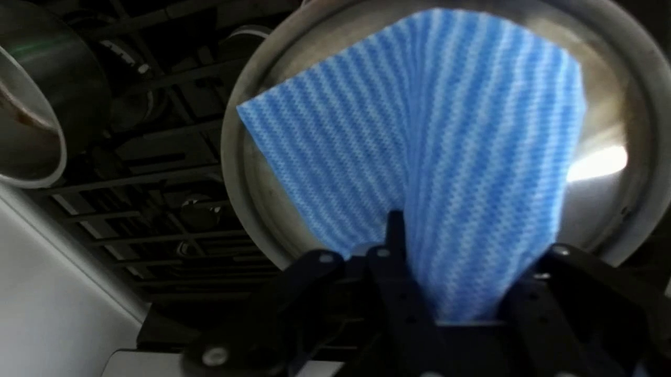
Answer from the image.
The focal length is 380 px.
How far does the spot at pixel column 100, row 96 lie from the point of view of this shot? Answer in cm. Return JSON.
=> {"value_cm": 33.9}
i need the depth for the spot at pixel column 377, row 180
Answer in cm. Return JSON.
=> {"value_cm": 17.0}
Of the spot at pixel column 79, row 93 and the spot at pixel column 7, row 223, which lies nearer to the camera? Return JSON.
=> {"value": "spot at pixel column 79, row 93"}
What's the camera depth reading for the spot at pixel column 62, row 161? Answer in cm. Return JSON.
=> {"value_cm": 31.5}
Work out how far the spot at pixel column 292, row 162 is from the camera's viewpoint. Answer in cm. Return JSON.
=> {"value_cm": 17.1}
